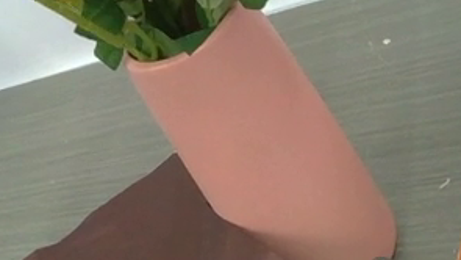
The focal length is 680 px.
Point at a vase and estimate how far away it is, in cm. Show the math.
Position in the image: (274, 165)
Edges: (208, 201), (335, 118)
Apparent size = sqrt((335 - 208)^2 + (201 - 118)^2) = 152 px
Physical size ≈ 10.6 cm
Depth = focal length * physical size / apparent size = 680 * 10.6 / 152 = 47.4 cm
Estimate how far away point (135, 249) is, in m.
0.719
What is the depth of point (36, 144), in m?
0.956
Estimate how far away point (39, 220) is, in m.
0.843
